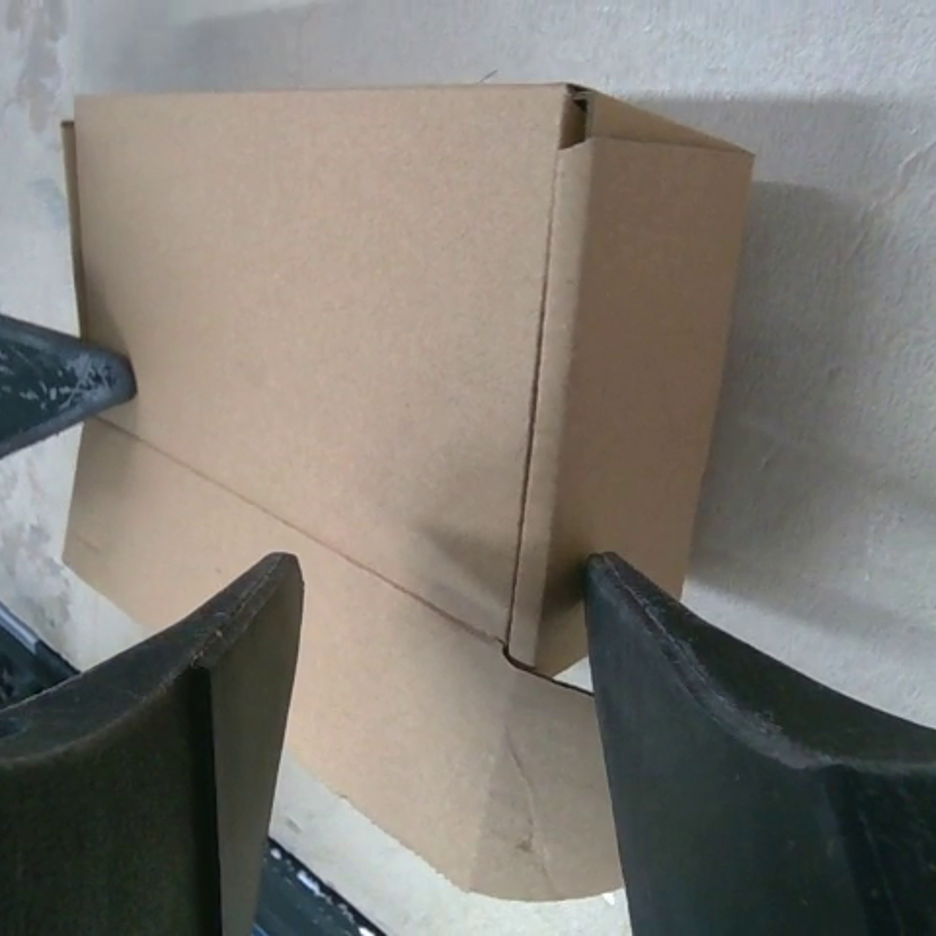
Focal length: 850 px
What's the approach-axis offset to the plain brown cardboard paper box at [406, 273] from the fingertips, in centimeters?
approximately 4.1 cm
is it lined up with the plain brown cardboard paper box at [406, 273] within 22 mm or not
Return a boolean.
false
